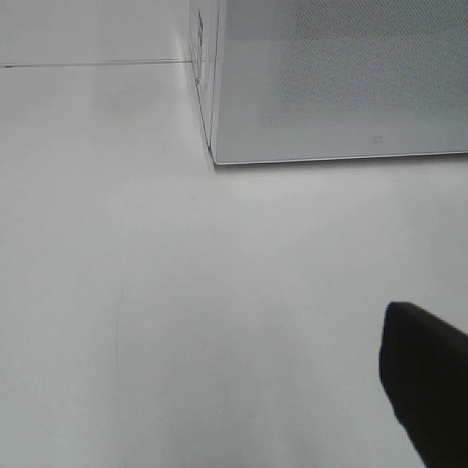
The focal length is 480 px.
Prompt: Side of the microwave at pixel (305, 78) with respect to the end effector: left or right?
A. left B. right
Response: B

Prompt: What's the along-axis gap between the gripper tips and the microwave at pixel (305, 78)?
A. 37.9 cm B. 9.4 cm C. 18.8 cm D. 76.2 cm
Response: A

